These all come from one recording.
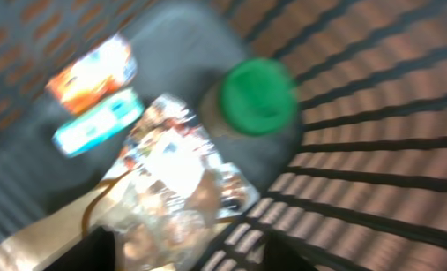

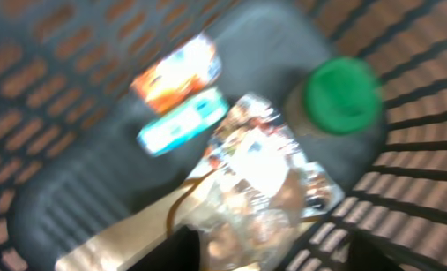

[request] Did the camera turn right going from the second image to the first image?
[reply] yes
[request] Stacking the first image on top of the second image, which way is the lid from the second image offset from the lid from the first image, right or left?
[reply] right
